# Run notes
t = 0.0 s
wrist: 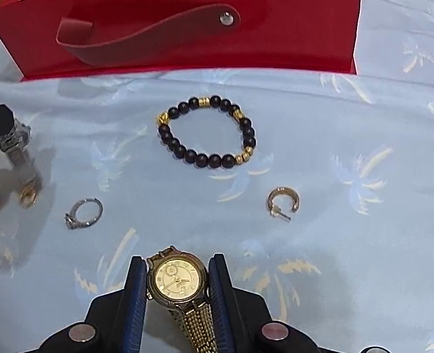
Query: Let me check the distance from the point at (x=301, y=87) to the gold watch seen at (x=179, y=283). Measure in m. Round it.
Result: 0.18 m
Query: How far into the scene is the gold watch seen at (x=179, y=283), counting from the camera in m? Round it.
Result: 0.11 m
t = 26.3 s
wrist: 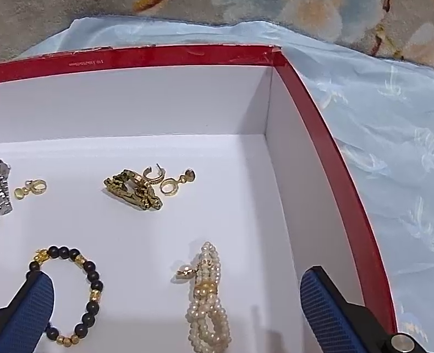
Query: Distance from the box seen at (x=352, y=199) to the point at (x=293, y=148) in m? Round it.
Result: 0.10 m
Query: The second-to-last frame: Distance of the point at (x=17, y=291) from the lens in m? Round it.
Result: 0.17 m
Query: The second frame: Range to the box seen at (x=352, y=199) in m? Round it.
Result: 0.14 m
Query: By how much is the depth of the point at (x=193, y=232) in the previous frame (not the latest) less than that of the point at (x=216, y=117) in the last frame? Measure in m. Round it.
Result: 0.13 m
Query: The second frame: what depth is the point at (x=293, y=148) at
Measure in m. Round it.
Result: 0.24 m
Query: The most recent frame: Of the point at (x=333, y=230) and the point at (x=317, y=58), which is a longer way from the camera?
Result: the point at (x=317, y=58)
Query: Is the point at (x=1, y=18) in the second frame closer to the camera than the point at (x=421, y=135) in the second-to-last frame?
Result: nope
